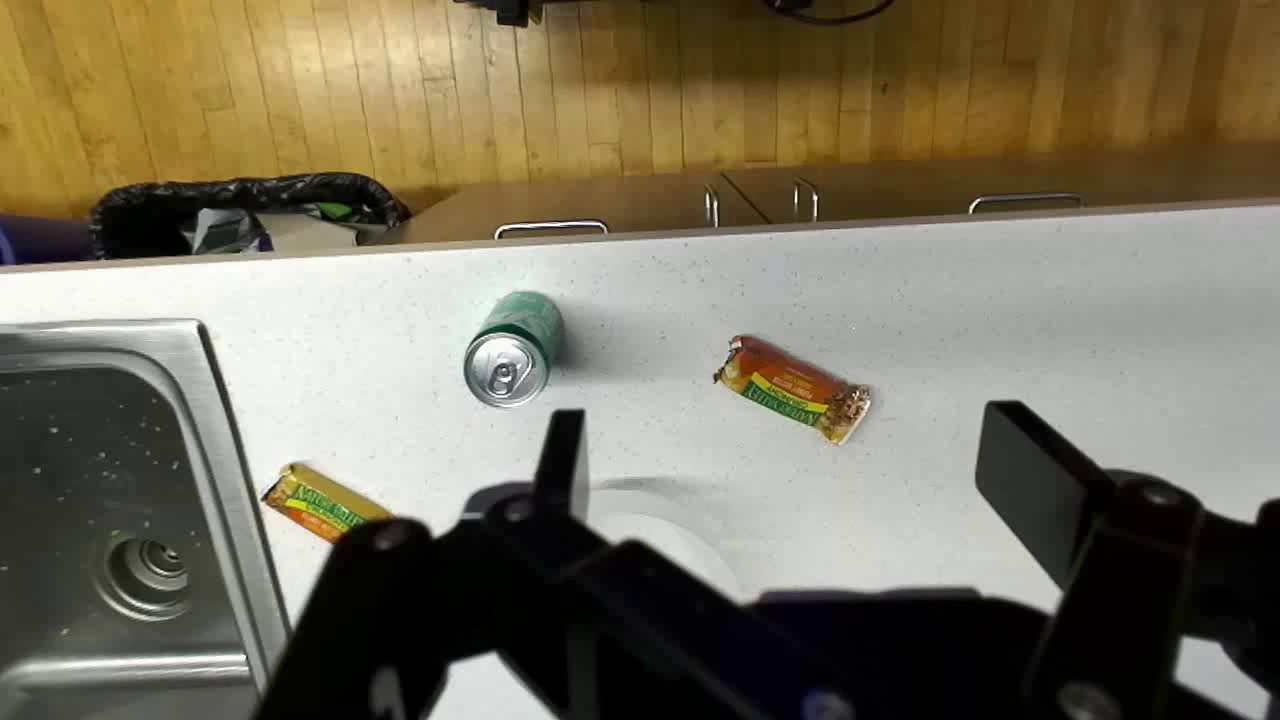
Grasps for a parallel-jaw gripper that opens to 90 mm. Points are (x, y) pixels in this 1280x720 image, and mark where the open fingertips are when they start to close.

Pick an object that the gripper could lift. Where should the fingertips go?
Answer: [[462, 329], [563, 376]]

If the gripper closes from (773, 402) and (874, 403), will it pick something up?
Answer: No

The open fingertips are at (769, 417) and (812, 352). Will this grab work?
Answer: Yes

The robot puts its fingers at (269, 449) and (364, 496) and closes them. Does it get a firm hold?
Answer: No

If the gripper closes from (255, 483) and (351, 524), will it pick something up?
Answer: Yes

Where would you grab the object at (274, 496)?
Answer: [[269, 472], [349, 519]]

